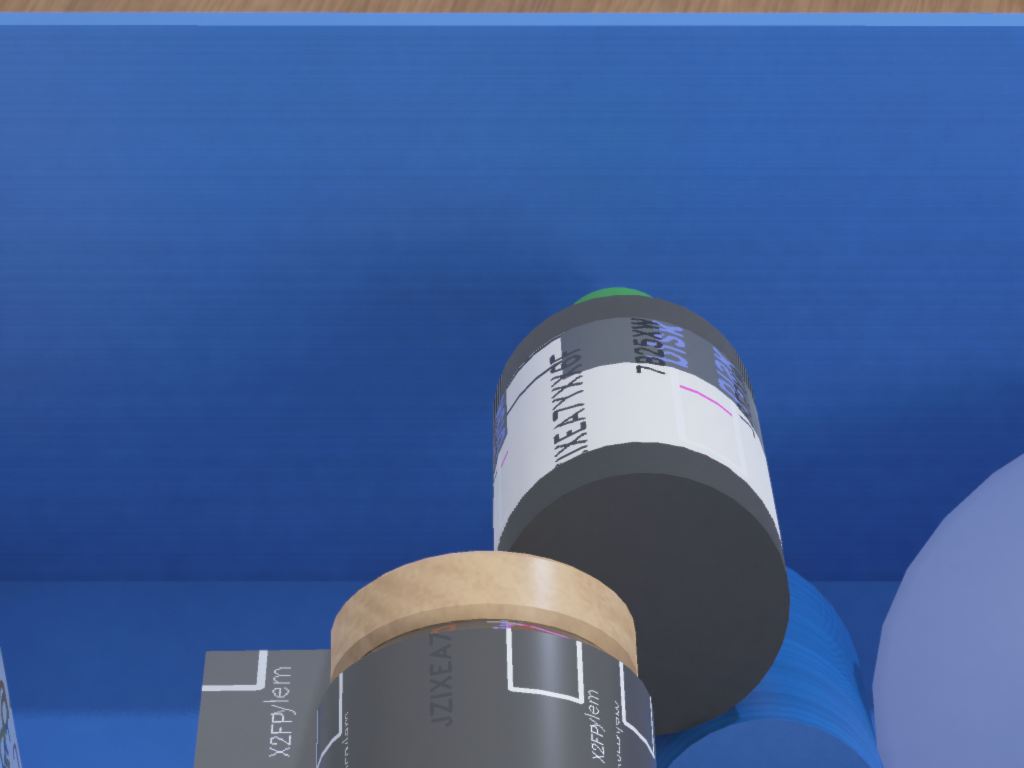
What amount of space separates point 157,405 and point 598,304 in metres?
0.16

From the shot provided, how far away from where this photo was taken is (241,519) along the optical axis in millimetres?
902

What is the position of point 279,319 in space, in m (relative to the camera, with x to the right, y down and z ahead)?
(-0.058, -0.016, 0.866)

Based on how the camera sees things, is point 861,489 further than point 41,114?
Yes

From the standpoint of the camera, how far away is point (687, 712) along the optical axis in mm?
708

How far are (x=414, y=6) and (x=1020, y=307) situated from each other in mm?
1695

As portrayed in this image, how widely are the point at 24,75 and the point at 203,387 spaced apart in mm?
99

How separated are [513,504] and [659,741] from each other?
0.06 metres

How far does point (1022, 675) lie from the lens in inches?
30.43

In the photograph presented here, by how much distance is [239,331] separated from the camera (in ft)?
2.85

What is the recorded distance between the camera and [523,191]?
0.84 metres

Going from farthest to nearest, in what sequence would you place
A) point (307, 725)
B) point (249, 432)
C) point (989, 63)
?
point (249, 432)
point (989, 63)
point (307, 725)

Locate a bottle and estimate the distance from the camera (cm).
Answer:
[648, 490], 68.9 cm

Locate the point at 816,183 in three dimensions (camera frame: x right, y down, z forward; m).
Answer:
(0.075, -0.049, 0.844)

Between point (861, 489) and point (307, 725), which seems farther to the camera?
point (861, 489)

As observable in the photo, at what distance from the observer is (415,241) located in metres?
0.85

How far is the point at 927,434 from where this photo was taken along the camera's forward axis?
0.89 metres

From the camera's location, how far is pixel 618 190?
2.773ft
